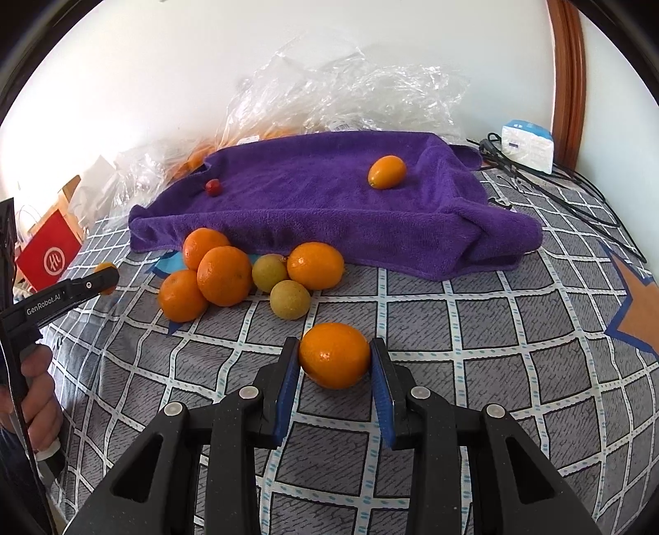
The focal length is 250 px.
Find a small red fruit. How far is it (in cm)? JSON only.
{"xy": [213, 188], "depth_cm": 28.1}
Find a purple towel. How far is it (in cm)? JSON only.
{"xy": [291, 192], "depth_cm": 25.8}
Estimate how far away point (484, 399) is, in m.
0.100
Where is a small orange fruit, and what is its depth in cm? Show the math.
Position in the image: (335, 353)
Opposite edges: (334, 322), (334, 389)
Span in pixels = 389 - 322 = 67 px
Actual span ≈ 2.9 cm
Depth = focal length · actual span / span in pixels = 250 · 2.9 / 67 = 10.8 cm
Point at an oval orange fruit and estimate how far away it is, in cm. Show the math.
Position in the image: (314, 264)
Opposite edges: (286, 266), (344, 266)
Span in pixels = 344 - 286 = 58 px
Actual span ≈ 3.6 cm
Depth = focal length · actual span / span in pixels = 250 · 3.6 / 58 = 15.5 cm
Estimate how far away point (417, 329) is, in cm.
13.6
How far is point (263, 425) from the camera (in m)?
0.064
